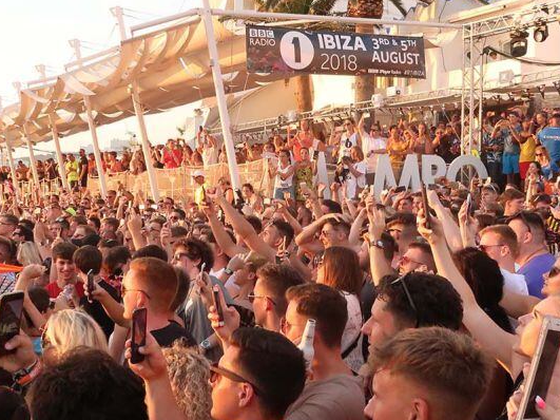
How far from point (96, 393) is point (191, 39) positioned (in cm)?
1617

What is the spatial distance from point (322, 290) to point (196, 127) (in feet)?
128

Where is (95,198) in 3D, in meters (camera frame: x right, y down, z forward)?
(-5.19, -0.31, 23.21)

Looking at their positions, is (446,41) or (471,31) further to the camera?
(446,41)

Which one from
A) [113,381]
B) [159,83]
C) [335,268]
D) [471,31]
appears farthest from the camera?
[159,83]

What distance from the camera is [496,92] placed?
24788 millimetres

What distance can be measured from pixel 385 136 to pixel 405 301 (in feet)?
54.7

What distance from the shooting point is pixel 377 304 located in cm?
395

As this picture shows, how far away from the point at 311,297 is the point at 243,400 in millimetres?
1018

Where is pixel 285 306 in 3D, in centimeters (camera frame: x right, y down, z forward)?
(3, 54, 462)

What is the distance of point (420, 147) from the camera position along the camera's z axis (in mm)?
16920

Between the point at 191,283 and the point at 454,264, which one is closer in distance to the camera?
the point at 454,264

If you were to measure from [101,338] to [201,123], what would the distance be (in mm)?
36994

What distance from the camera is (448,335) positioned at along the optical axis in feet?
8.49

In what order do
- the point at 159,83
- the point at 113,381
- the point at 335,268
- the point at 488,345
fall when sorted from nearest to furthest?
1. the point at 113,381
2. the point at 488,345
3. the point at 335,268
4. the point at 159,83

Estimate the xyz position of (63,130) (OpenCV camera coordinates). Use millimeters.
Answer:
(-9165, -3377, 34937)

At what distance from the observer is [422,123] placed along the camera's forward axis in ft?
73.7

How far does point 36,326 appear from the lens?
5217 millimetres

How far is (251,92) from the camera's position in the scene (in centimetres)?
3930

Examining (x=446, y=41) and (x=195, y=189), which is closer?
(x=195, y=189)

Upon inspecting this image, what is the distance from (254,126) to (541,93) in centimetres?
1195

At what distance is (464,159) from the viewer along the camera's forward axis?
14.7 metres

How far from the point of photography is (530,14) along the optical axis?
1741 cm
